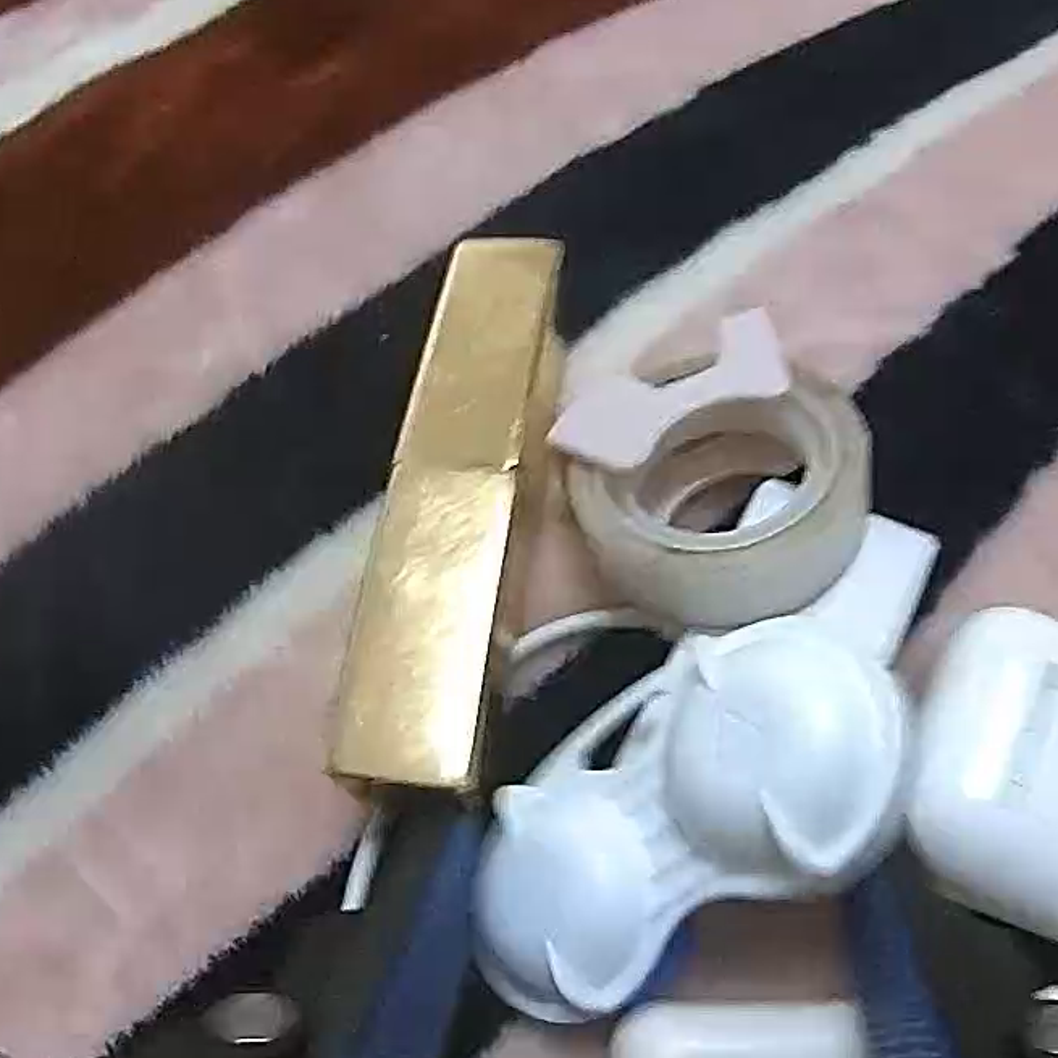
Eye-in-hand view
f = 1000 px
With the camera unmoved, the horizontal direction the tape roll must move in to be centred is left.
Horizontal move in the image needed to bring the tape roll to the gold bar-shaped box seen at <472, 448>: left.
